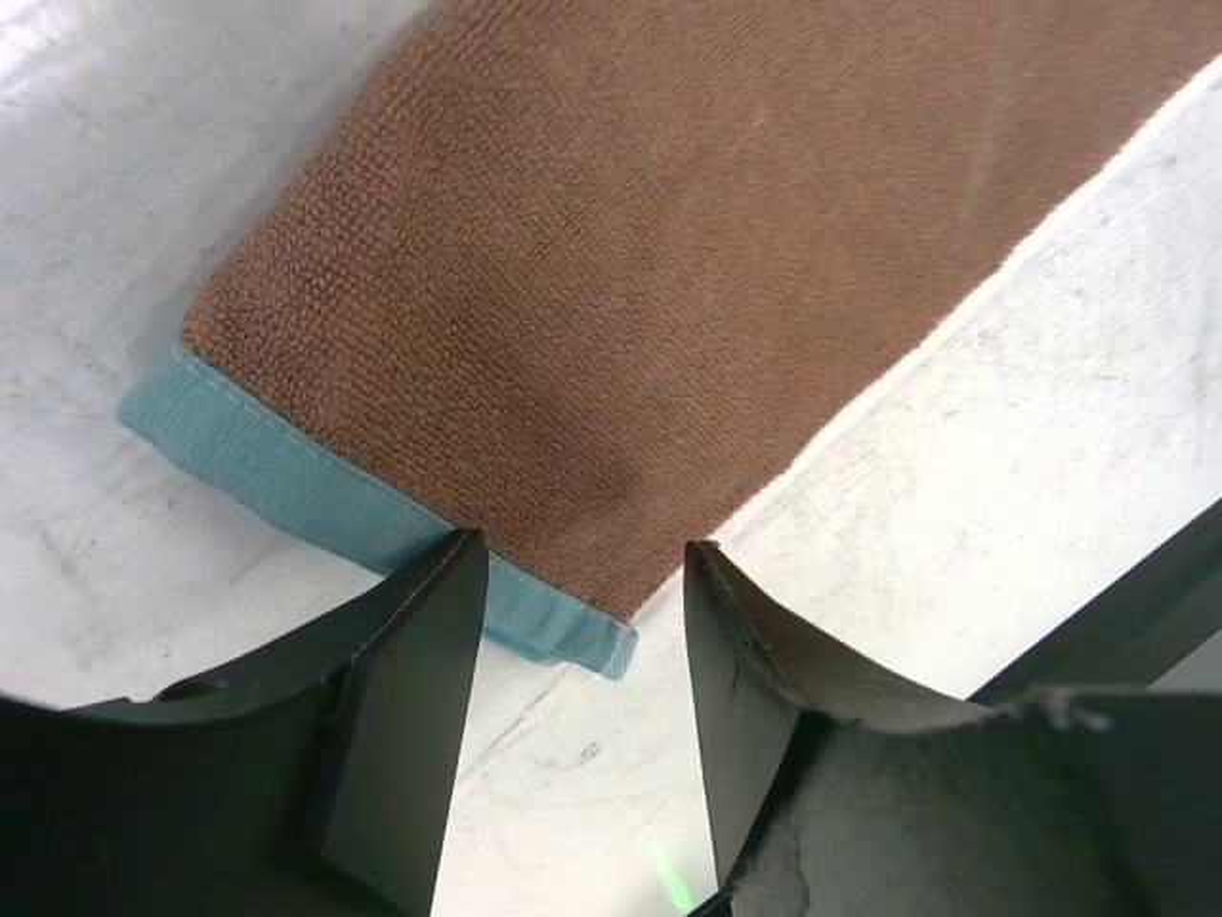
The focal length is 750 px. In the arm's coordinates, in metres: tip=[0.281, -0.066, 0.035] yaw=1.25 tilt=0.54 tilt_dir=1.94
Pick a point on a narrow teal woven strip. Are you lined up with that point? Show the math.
Narrow teal woven strip: pixel (188, 409)
Where the gripper would land: (545, 498)
Gap right in the picture ≈ -0.062 m
Gap up in the picture ≈ 0.037 m
Picture right, in the arm's axes = (cos(yaw), sin(yaw)) = (cos(1.25), sin(1.25)) = (0.315, 0.949)
Picture up, in the arm's axes = (-sin(yaw), cos(yaw)) = (-0.949, 0.315)
Move = gap right × picture right + gap up × picture up = -0.062 × (0.315, 0.949) + 0.037 × (-0.949, 0.315) = (-0.055, -0.047) m
Goal = tip + move = (0.281, -0.066) + (-0.055, -0.047) = (0.226, -0.113) m
Distance to move = √((-0.055)² + (-0.047)²) = 0.072 m
Lined up (within 0.02 m)? 0.072 ≥ 0.02, so no
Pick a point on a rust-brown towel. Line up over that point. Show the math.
Rust-brown towel: pixel (600, 249)
Where the gripper would land: (545, 498)
Gap right in the picture ≈ 0.014 m
Gap up in the picture ≈ 0.054 m
Picture right, in the arm's axes = (cos(yaw), sin(yaw)) = (cos(1.25), sin(1.25)) = (0.315, 0.949)
Picture up, in the arm's axes = (-sin(yaw), cos(yaw)) = (-0.949, 0.315)
Move = gap right × picture right + gap up × picture up = 0.014 × (0.315, 0.949) + 0.054 × (-0.949, 0.315) = (-0.047, 0.030) m
Goal = tip + move = (0.281, -0.066) + (-0.047, 0.030) = (0.234, -0.036) m
Distance to move = √((-0.047)² + 0.030²) = 0.056 m
Already lined up (within 0.02 m)? 0.056 ≥ 0.02, so no
